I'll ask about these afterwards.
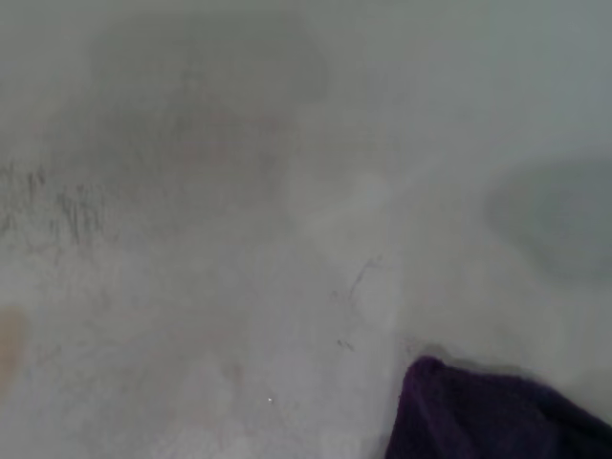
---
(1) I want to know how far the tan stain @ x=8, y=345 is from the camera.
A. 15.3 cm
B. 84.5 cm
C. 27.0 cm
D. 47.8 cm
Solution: C. 27.0 cm
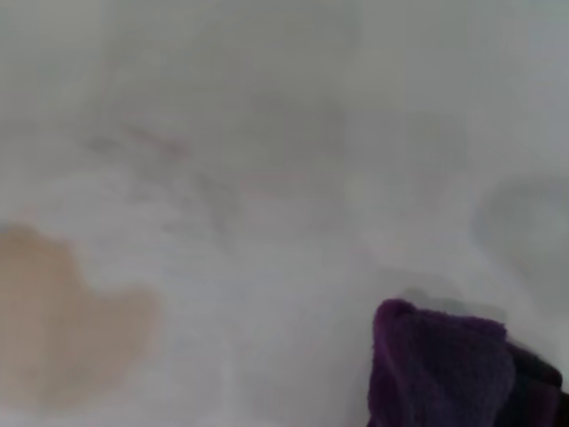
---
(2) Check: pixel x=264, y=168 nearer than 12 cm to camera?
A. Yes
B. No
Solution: B. No
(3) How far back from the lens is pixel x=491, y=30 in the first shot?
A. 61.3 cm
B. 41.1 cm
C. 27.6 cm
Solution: C. 27.6 cm
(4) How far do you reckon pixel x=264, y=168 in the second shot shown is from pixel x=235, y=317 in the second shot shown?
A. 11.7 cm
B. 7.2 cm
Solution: B. 7.2 cm
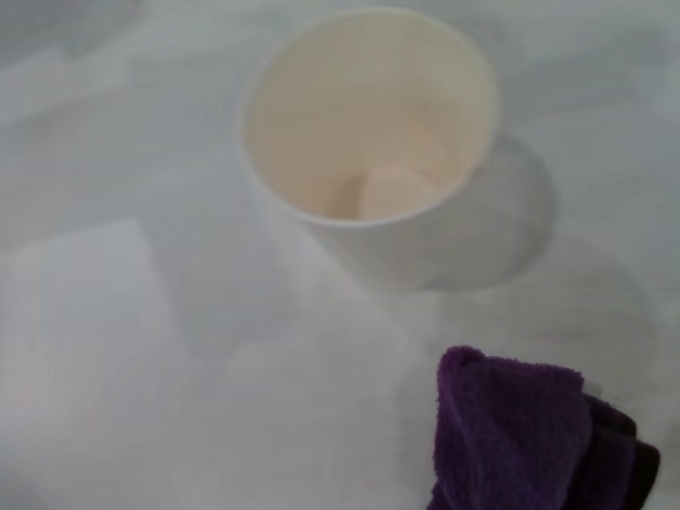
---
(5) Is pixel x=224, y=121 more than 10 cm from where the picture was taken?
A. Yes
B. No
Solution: A. Yes
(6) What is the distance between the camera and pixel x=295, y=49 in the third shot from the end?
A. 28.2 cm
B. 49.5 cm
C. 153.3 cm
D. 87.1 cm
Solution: A. 28.2 cm
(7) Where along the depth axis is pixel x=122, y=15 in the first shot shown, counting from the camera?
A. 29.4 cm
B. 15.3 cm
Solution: A. 29.4 cm
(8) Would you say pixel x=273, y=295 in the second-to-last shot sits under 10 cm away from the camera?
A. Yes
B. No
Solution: B. No
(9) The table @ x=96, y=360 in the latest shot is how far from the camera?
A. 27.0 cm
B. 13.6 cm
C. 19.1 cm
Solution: A. 27.0 cm
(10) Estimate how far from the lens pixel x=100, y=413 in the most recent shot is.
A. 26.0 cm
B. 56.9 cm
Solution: A. 26.0 cm
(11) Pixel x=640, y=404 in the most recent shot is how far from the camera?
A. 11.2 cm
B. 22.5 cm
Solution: B. 22.5 cm
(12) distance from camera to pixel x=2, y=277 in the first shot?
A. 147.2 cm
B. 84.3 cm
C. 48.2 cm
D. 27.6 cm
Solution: D. 27.6 cm
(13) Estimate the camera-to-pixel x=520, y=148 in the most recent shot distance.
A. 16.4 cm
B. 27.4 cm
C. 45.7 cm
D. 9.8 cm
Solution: B. 27.4 cm
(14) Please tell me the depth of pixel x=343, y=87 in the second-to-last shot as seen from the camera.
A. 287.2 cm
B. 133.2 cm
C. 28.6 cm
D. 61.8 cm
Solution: C. 28.6 cm
